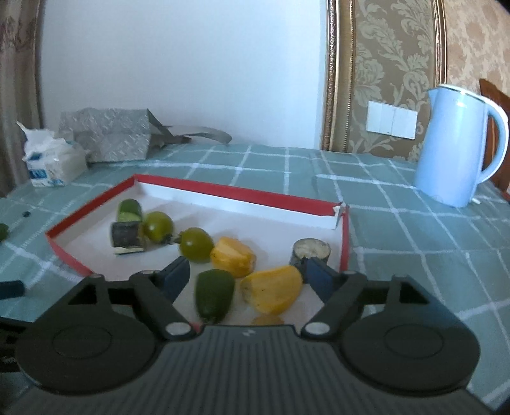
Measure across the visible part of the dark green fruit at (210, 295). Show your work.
Real size: about 2.9 cm
Edges: (194, 293), (232, 299)
Apparent size = sqrt((232 - 194)^2 + (299 - 293)^2) = 38 px
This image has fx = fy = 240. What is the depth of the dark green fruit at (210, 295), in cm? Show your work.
Depth = focal length * real size / apparent size = 240 * 2.9 / 38 = 18.3 cm
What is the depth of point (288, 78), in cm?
64.1
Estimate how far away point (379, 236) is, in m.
0.272
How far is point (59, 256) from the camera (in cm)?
21.4
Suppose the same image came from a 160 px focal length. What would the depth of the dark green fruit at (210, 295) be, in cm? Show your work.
Depth = focal length * real size / apparent size = 160 * 2.9 / 38 = 12.2 cm
